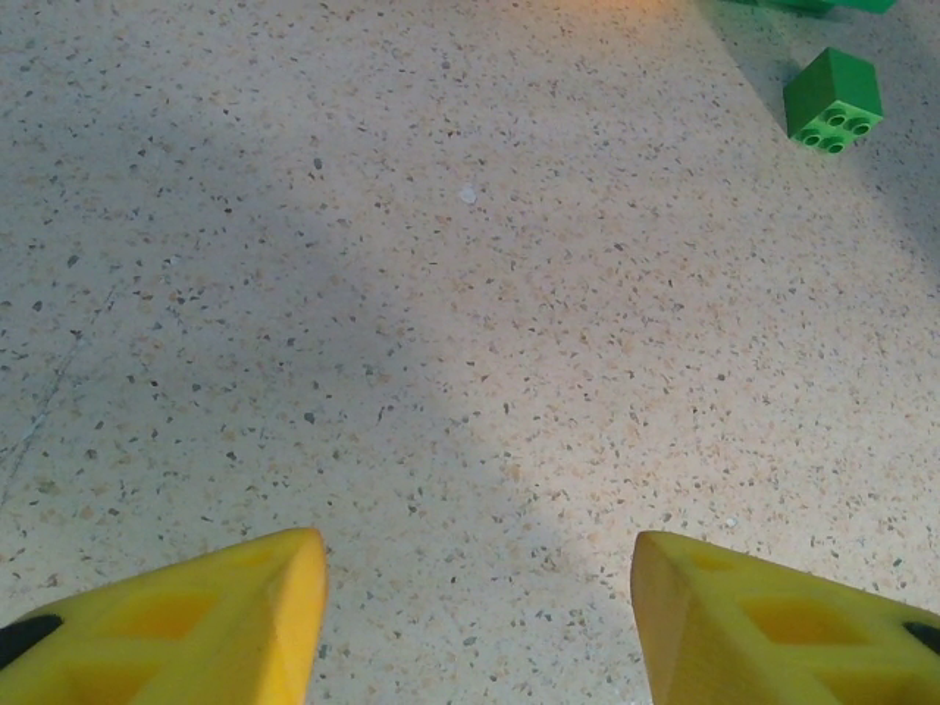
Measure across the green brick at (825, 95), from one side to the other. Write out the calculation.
True span ~ 4.8 cm
Edges: (804, 71), (861, 134)
Span in the image = sqrt((861 - 804)**2 + (134 - 71)**2) = 85 px
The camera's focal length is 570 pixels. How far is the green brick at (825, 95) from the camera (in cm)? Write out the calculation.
Depth = focal length * true span / span in the image = 570 * 4.8 / 85 = 32.2 cm
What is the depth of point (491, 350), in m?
0.227
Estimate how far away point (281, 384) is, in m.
0.200
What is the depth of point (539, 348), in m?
0.234
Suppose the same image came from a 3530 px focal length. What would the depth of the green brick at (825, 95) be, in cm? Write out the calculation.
Depth = focal length * true span / span in the image = 3530 * 4.8 / 85 = 199.3 cm
